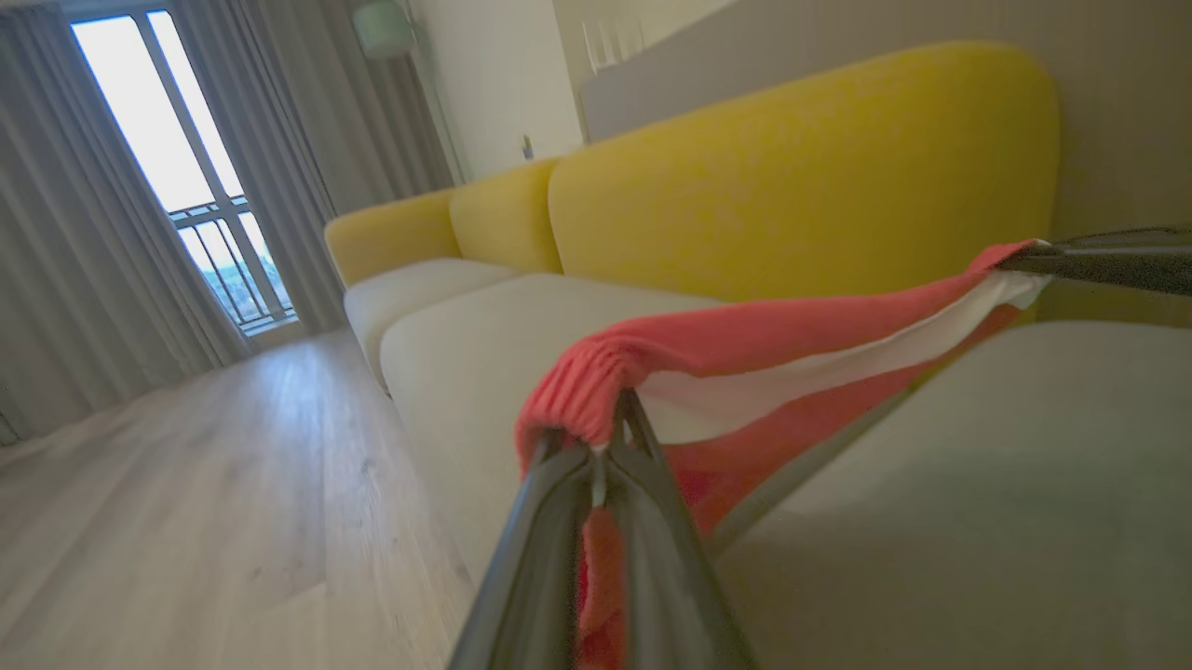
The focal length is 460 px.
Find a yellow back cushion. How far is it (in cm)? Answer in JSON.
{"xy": [830, 187], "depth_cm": 63.2}
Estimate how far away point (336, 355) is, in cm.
237.1
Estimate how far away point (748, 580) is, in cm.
28.8
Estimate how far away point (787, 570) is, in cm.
28.4
